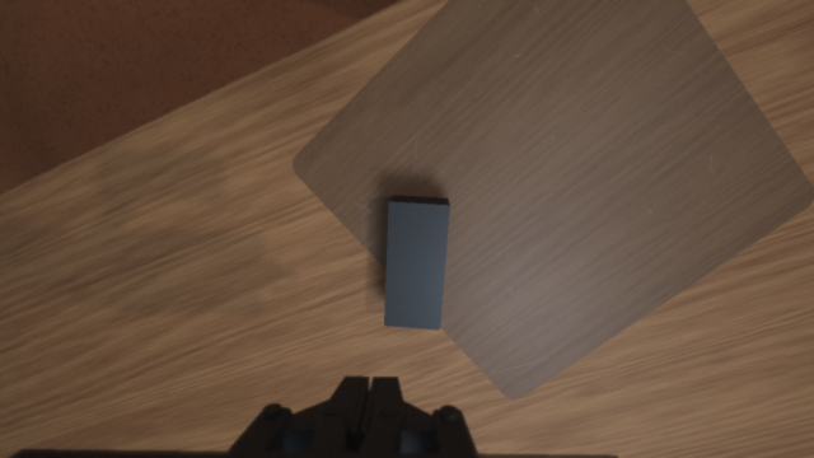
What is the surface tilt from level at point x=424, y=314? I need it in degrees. 0
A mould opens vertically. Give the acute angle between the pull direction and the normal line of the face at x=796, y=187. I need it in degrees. 0
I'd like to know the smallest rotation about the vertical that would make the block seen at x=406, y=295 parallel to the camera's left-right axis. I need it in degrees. 87
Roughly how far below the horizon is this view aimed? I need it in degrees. 76
